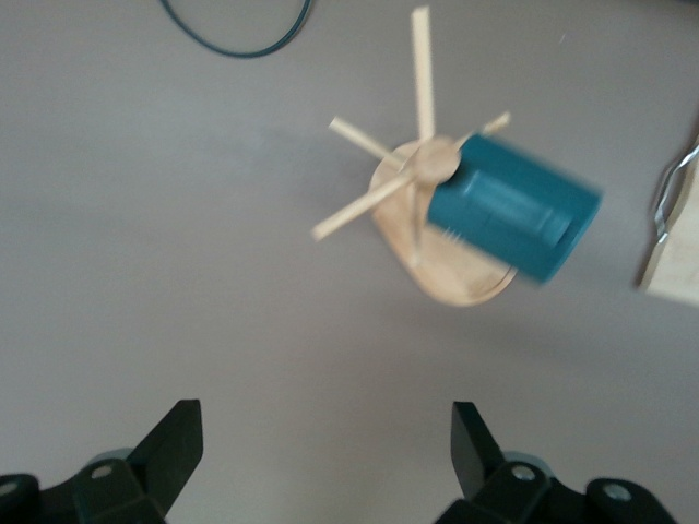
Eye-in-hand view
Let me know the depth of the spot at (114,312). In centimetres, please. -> ~57.0 cm
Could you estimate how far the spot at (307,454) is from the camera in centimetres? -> ~59.4 cm
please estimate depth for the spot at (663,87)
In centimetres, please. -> ~48.6 cm
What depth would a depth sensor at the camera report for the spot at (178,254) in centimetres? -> ~55.1 cm
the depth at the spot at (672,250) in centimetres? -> ~50.2 cm
